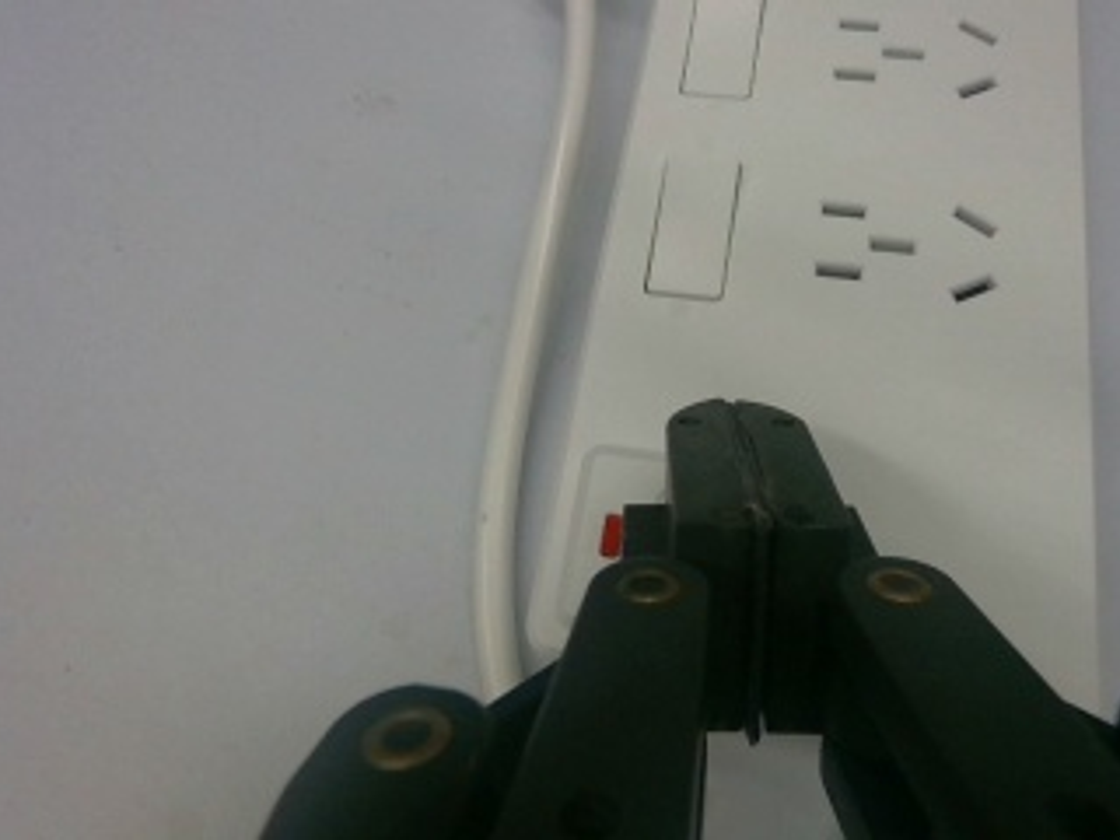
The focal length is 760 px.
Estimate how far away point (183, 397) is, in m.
0.159
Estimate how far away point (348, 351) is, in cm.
16.0
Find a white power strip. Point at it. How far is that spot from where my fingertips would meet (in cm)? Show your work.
Where the fingertips would meet: pixel (723, 477), depth ≈ 11.2 cm
White power strip: pixel (841, 281), depth ≈ 13.0 cm
Forward = object depth - fingertip depth = 13.0 - 11.2 = 1.8 cm
Right of the fingertips ≈ 2.2 cm
Down from the fingertips ≈ -3.2 cm
Distance = √(forward² + right² + down²) = √(1.8² + 2.2² + (-3.2)²) = 4.3 cm
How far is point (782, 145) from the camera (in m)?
0.140
